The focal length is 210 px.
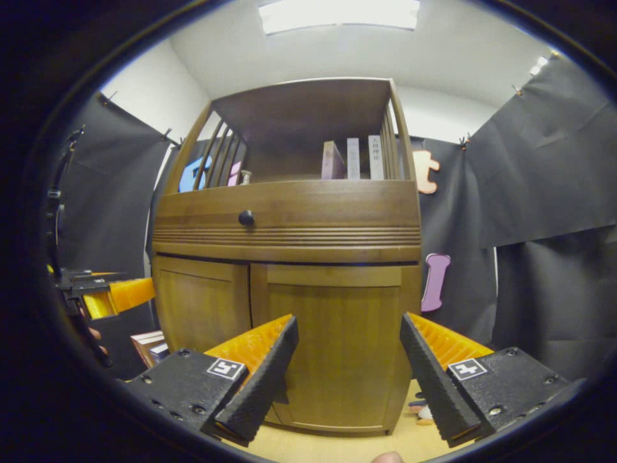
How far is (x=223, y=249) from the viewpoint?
34.8 cm

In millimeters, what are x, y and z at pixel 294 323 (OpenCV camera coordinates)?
(-14, 81, 147)

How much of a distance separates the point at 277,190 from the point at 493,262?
101.6cm

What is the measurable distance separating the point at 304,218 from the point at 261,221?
75 millimetres

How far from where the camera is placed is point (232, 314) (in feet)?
1.07

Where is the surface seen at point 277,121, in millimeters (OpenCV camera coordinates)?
(-142, -476, 690)

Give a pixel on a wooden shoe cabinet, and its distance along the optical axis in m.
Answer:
(286, 218), 0.332 m

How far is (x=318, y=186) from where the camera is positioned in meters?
0.33

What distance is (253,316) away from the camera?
12.45 inches

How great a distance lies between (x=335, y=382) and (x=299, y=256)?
0.850ft

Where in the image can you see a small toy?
[423,413]

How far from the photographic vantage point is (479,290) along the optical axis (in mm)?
678

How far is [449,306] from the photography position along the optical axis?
718mm

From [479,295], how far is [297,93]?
47.90 inches

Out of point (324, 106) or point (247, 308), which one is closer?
point (247, 308)

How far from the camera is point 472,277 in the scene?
27.88 inches

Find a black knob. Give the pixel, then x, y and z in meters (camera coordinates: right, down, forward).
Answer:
(246, 217), at (-0.106, -0.026, 0.337)

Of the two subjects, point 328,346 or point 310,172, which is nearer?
point 328,346

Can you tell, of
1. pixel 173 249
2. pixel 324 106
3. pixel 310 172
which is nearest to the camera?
pixel 173 249

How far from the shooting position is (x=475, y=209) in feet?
2.53
